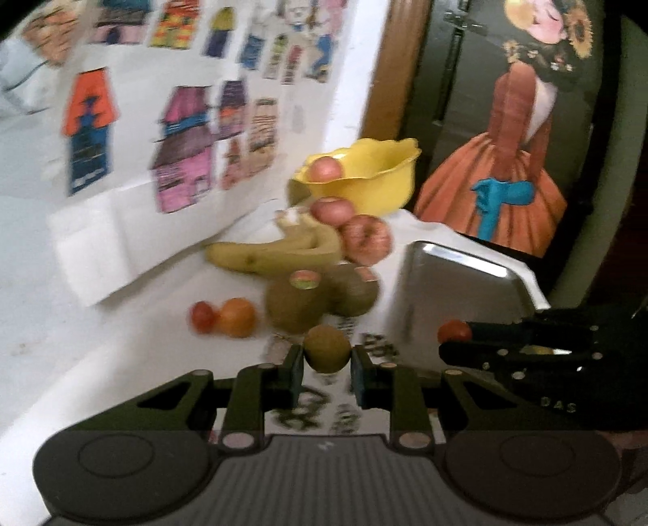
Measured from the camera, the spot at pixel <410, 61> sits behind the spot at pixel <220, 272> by 7.0 inches.
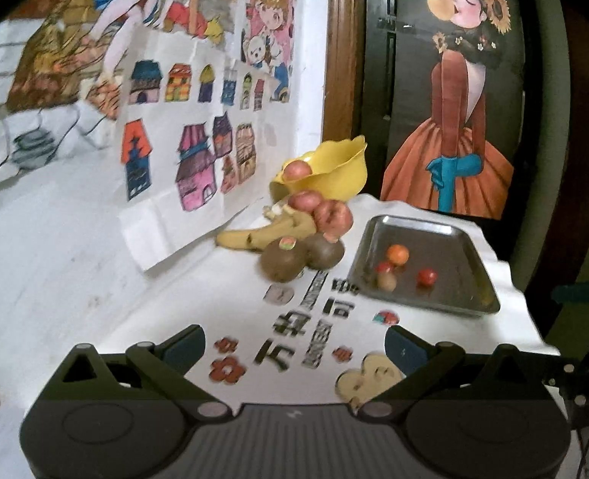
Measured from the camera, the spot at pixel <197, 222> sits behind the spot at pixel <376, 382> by 5.6 inches.
